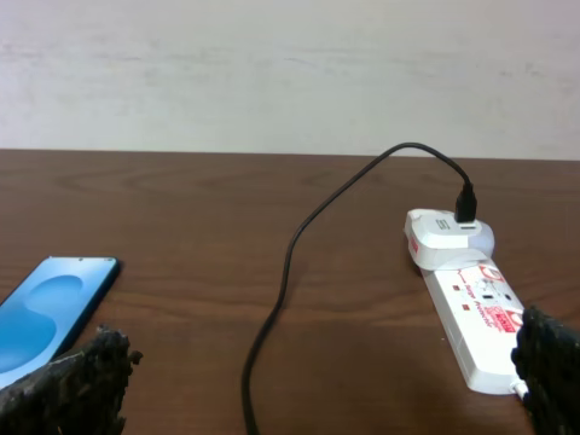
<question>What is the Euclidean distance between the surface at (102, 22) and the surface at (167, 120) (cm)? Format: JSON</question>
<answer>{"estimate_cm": 14.8}</answer>
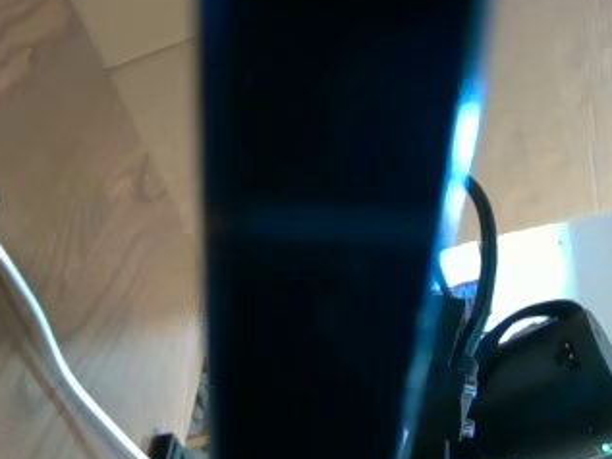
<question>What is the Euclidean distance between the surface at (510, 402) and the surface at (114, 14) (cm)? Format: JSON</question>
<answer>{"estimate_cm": 75.2}</answer>
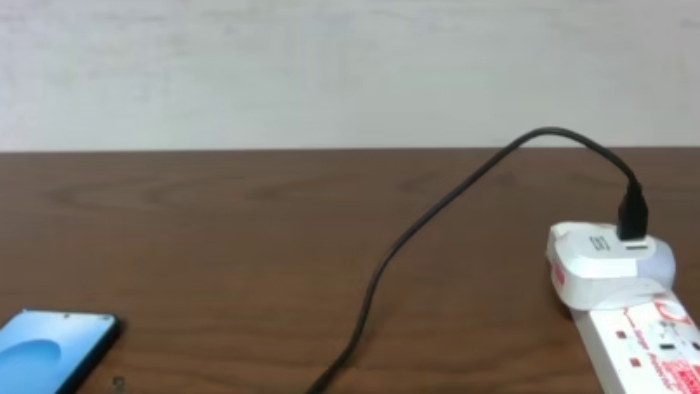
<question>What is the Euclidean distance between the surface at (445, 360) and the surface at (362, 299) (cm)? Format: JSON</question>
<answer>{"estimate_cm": 8.1}</answer>
